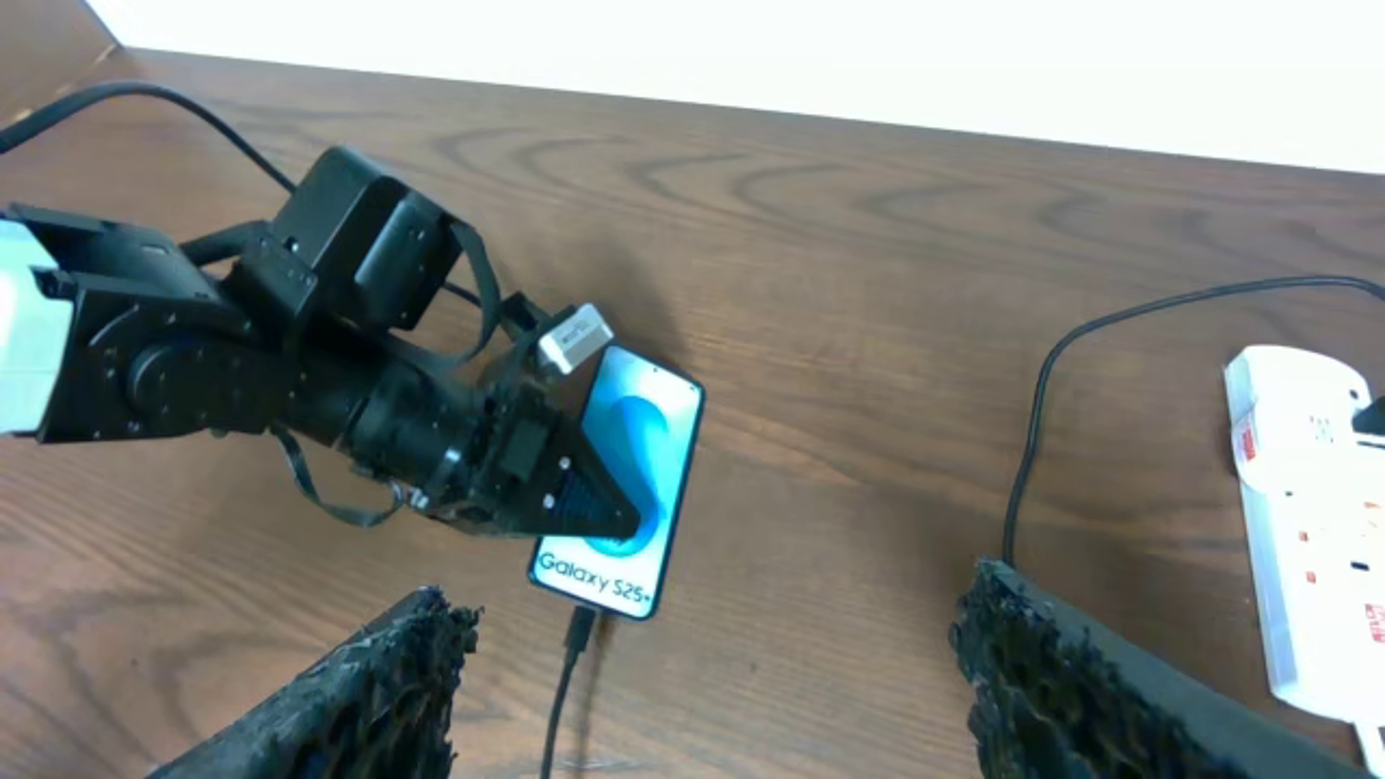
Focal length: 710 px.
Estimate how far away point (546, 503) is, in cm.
34.0
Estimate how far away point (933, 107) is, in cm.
58.4
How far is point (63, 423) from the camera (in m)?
0.213
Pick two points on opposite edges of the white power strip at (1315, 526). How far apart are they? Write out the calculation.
True size ≈ 20.1 cm
Endpoints: (1299, 351), (1334, 717)
Size in the image = √((1334 - 1299)² + (717 - 351)²) = 368 px
